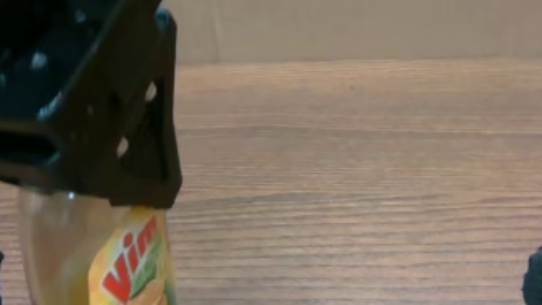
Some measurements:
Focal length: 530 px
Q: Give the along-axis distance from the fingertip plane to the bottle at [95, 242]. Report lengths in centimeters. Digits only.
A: 7.1
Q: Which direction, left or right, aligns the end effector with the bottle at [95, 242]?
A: left
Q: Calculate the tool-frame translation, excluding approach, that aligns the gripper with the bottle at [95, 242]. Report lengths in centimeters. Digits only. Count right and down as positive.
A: (-6.4, 5.9)
